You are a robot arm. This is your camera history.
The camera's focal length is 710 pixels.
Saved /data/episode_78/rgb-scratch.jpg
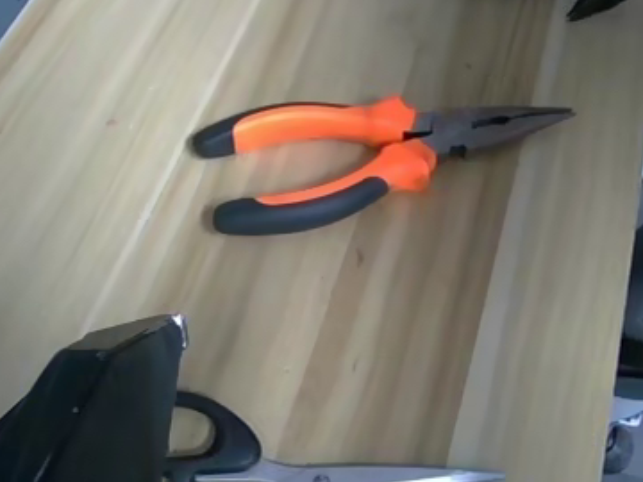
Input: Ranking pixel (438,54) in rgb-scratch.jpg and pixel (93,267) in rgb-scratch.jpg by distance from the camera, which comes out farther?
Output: pixel (438,54) in rgb-scratch.jpg
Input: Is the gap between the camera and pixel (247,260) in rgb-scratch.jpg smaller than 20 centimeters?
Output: no
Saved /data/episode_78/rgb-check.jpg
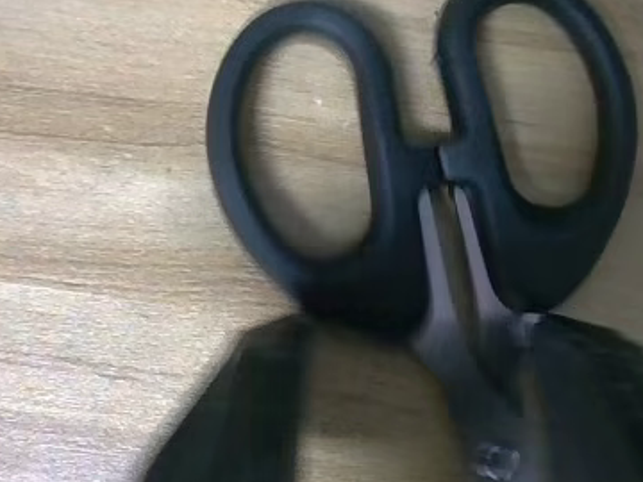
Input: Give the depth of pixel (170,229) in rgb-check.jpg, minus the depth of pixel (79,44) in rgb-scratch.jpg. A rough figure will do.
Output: -21 centimeters
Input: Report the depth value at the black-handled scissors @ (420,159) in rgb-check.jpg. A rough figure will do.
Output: 11 centimeters
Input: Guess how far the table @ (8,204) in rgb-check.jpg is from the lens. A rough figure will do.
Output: 11 centimeters
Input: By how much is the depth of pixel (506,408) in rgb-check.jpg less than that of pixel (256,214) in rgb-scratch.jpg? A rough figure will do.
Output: 16 centimeters
